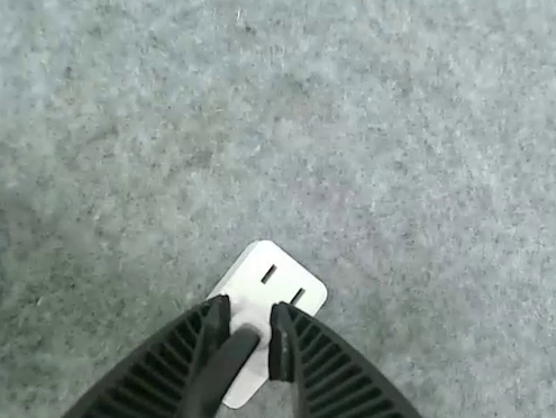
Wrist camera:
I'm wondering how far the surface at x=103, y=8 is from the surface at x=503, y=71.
About 16.3 cm.
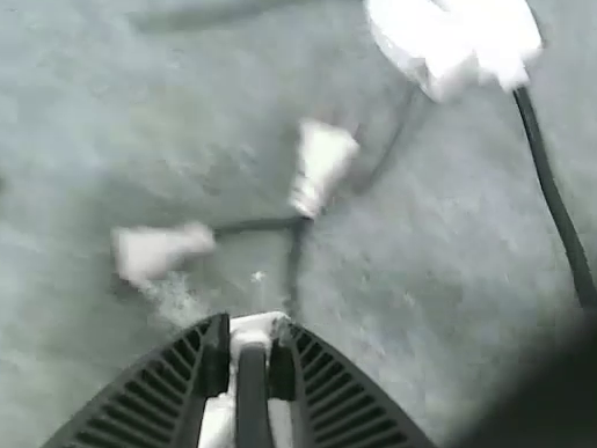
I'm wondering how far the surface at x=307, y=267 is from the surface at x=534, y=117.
About 11.5 cm.
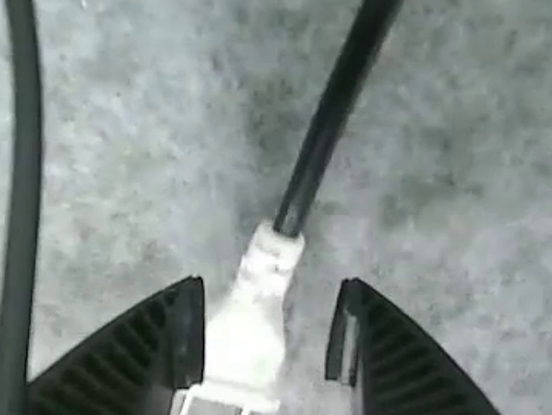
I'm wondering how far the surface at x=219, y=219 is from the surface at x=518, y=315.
About 6.5 cm.
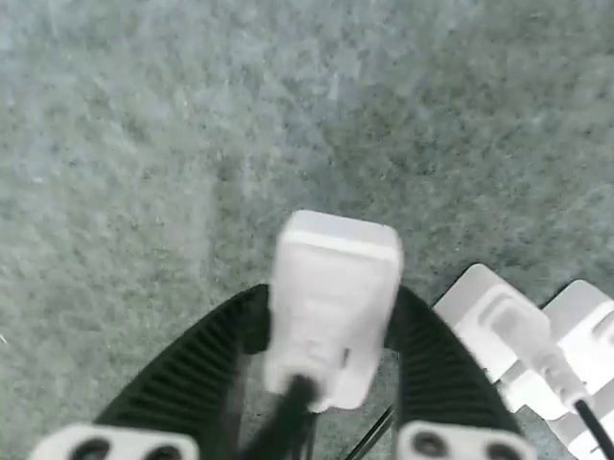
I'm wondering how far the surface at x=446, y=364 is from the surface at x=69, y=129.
About 13.2 cm.
